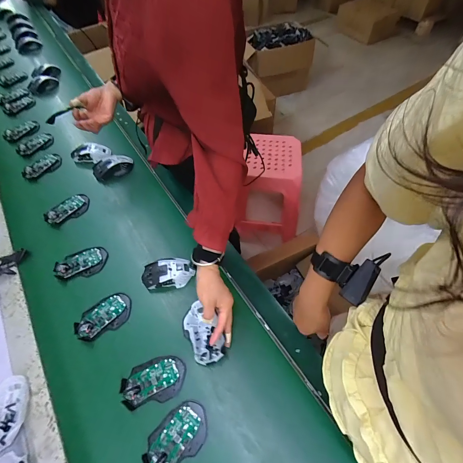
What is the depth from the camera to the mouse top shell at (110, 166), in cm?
79.2
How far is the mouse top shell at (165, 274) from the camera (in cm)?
59.7
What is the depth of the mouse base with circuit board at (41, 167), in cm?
81.8
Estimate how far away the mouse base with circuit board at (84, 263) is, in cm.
62.7
